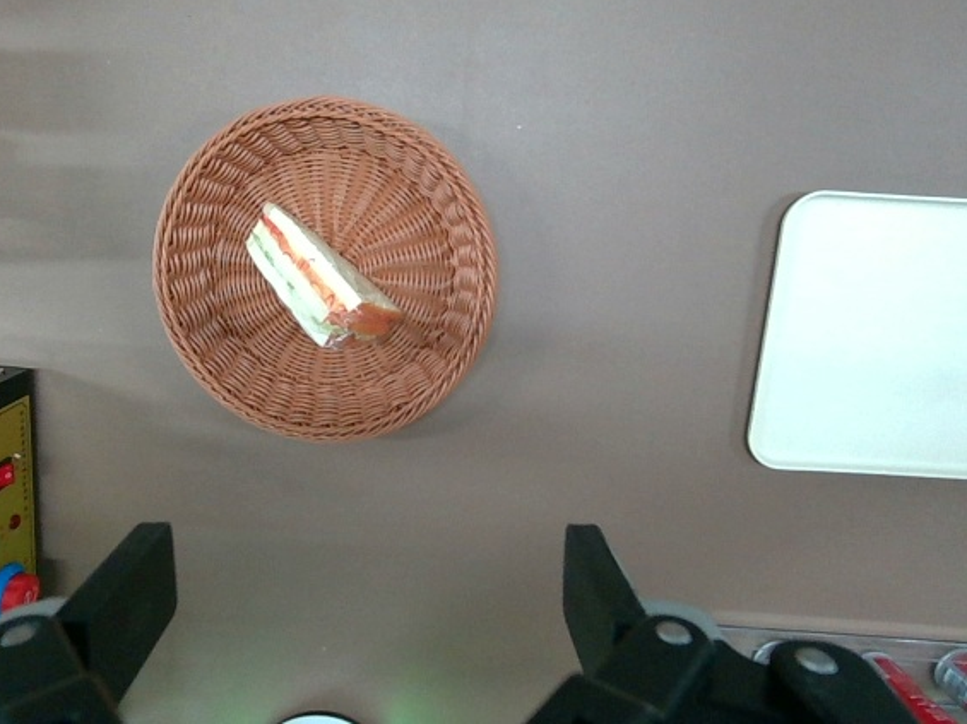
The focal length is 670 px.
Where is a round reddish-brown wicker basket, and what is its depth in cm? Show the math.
Position in the image: (214, 348)
Edge pixels: (284, 105), (366, 435)
Size in the image = √((366 - 284)² + (435 - 105)²) = 340 px
True size ≈ 28.9 cm
Distance = focal length × true size / size in the image = 670 × 28.9 / 340 = 57.0 cm
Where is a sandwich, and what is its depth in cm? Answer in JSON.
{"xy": [320, 278], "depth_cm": 51.5}
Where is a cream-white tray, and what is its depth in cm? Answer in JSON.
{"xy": [872, 338], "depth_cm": 61.8}
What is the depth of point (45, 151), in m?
0.60
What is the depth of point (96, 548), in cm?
67.9
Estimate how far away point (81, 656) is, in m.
0.11
